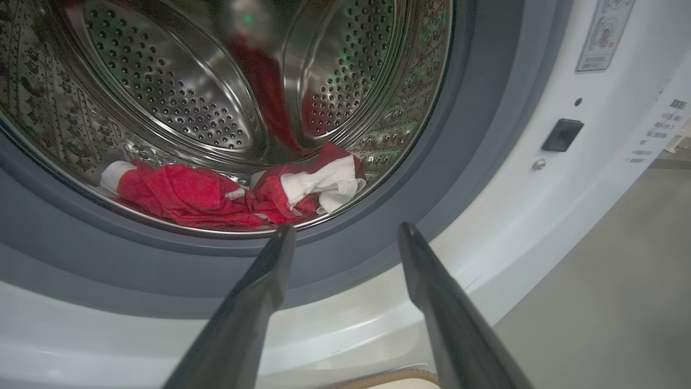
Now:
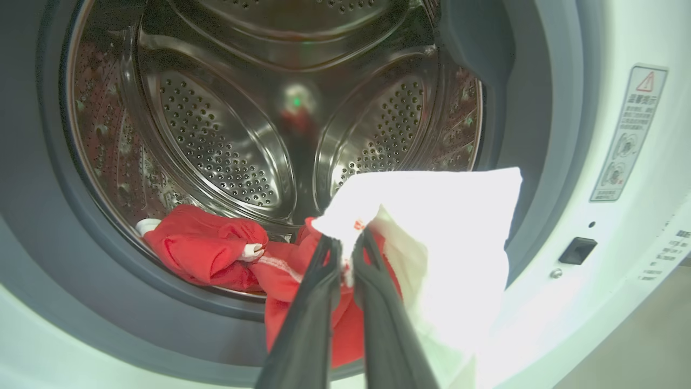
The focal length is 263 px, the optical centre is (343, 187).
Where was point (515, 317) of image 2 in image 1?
[498, 217]
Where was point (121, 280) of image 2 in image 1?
[88, 239]
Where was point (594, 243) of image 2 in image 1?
[580, 125]
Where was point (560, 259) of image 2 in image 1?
[543, 147]
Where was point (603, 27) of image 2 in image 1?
out of view
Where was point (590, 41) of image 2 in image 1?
out of view
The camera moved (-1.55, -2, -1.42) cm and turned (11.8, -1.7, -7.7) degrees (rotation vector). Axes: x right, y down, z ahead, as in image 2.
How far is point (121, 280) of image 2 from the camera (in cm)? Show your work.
In image 1: (88, 239)
Lens distortion: too large to triangulate
Depth by eye: about 19.0 cm
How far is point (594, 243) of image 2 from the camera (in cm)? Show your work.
In image 1: (580, 125)
Lens distortion: too large to triangulate
Depth by eye: about 14.1 cm
